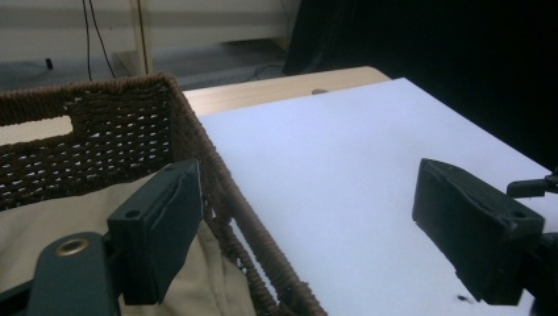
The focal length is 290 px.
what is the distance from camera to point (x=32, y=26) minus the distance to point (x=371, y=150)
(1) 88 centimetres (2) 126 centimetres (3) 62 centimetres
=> 3
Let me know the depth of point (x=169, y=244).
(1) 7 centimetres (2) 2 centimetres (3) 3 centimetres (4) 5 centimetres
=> 1
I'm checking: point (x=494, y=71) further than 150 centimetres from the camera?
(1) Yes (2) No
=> 2
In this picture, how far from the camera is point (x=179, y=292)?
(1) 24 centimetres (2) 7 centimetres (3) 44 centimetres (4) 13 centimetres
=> 1
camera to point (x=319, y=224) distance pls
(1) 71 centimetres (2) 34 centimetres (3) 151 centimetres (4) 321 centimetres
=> 2
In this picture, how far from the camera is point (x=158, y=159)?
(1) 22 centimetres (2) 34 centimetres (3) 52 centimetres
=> 2
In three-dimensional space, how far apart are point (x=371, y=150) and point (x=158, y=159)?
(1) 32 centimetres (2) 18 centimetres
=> 1
